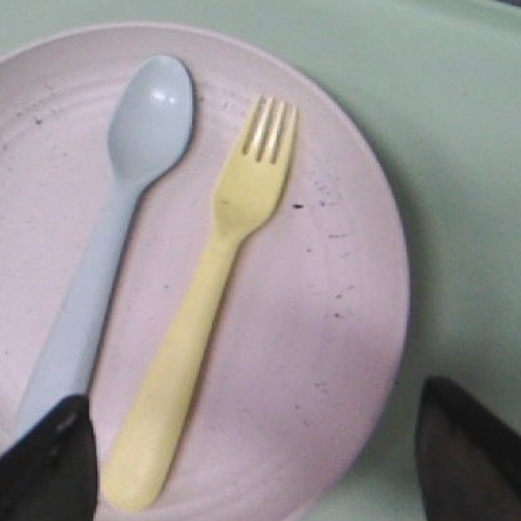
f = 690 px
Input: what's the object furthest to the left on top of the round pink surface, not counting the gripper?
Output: a light blue-grey spoon
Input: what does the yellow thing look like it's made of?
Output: it looks like it's made of plastic.
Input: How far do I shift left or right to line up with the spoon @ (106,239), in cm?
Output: 5.8 left
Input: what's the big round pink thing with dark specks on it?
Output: it's a plate.
